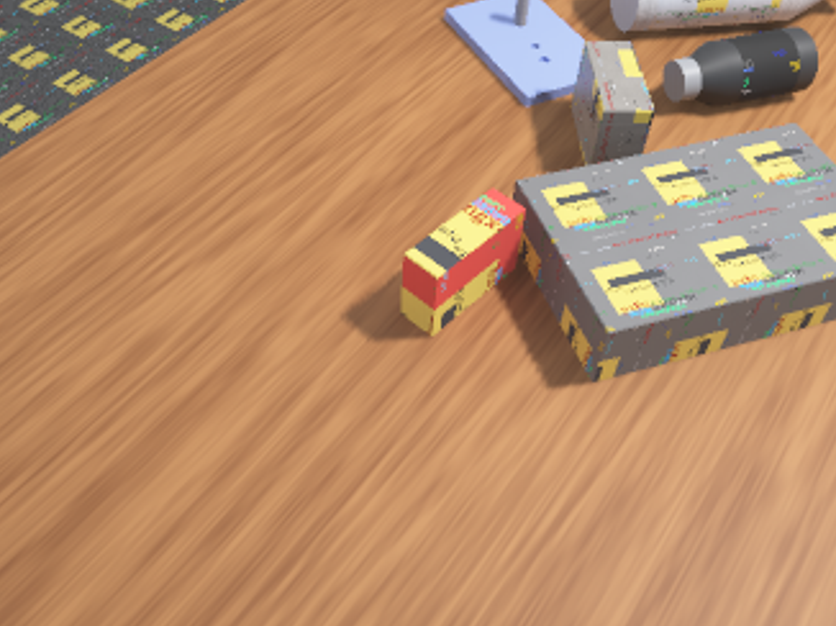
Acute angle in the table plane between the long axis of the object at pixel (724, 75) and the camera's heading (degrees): 69
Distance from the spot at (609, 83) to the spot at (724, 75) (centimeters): 10.2
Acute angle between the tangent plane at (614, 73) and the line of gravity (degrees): 90
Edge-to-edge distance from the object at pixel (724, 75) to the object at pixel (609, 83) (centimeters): 3.6
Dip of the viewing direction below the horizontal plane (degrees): 51
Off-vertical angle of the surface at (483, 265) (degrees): 0
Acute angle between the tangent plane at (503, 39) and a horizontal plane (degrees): 0
